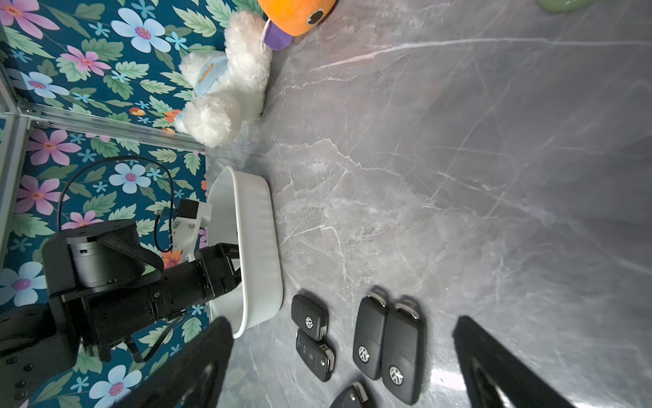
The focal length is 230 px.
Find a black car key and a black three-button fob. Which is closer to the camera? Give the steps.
Black car key: at (404, 339), depth ≈ 18.8 cm
Black three-button fob: at (309, 315), depth ≈ 27.5 cm
Comparison: 18.8 < 27.5
Closer to the camera: black car key
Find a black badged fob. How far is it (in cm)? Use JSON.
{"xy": [372, 312], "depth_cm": 21.1}
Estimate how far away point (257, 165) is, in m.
0.44
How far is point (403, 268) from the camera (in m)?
0.21
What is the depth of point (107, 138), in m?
0.65
